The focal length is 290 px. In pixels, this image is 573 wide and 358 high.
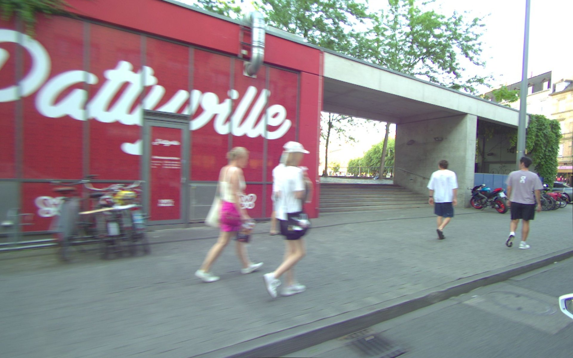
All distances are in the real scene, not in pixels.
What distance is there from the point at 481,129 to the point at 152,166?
20.4 meters

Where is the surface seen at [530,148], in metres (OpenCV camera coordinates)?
(14.60, -1.92, 17.76)

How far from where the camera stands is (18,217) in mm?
5483

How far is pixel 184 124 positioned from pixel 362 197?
26.5 ft

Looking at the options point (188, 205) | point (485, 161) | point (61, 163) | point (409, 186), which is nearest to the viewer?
point (61, 163)

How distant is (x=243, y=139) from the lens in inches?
309

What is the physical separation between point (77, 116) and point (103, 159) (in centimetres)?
92

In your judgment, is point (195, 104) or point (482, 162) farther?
point (482, 162)

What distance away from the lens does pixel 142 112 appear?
6493mm

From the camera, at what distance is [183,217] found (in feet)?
23.2

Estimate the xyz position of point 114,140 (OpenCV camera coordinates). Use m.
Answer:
(-3.72, -0.84, 6.27)

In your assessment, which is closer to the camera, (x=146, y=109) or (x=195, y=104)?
(x=146, y=109)

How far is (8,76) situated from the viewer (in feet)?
17.5

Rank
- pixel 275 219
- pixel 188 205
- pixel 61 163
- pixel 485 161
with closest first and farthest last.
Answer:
pixel 275 219
pixel 61 163
pixel 188 205
pixel 485 161

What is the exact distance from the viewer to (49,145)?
5687mm

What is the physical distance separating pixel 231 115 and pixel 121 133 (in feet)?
8.34

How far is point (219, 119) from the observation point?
7457mm

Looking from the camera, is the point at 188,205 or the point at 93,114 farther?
the point at 188,205

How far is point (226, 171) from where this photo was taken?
3.72m

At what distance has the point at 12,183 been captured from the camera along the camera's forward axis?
552cm

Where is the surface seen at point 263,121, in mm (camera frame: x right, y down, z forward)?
(-699, -1594, 8182)

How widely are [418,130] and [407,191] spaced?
10.3ft

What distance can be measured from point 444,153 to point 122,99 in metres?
13.7
